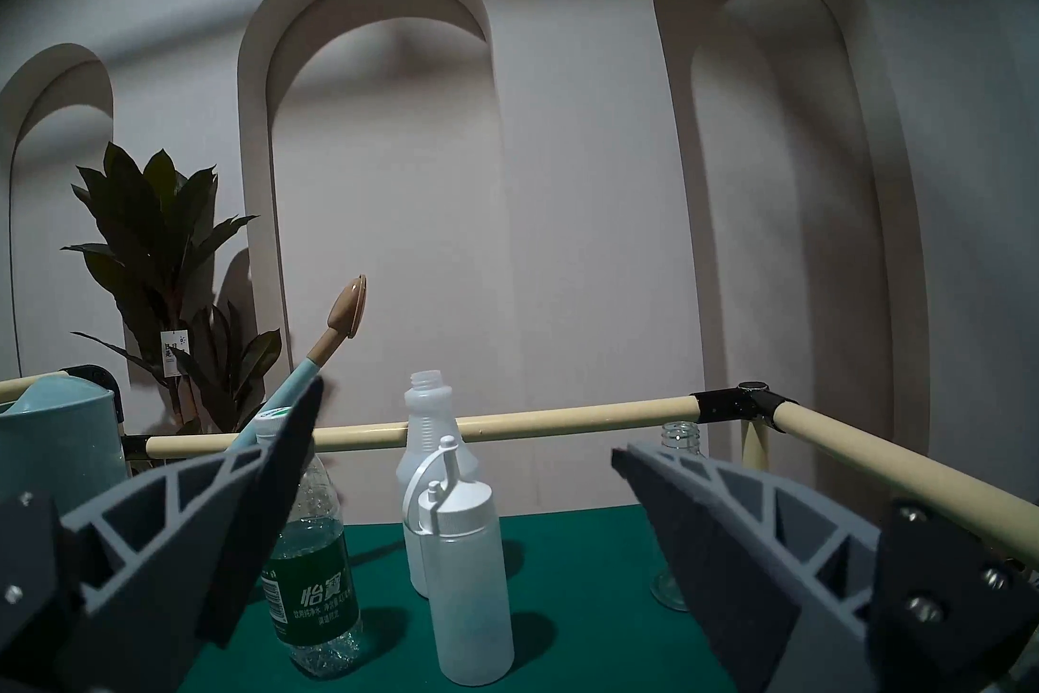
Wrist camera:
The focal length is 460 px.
> How wide does the white squeeze bottle at pixel [456, 510] measure? Answer in inches.
1.9
> Please report the distance between the lens and the white squeeze bottle at pixel [456, 510]. Answer in inches.
10.6
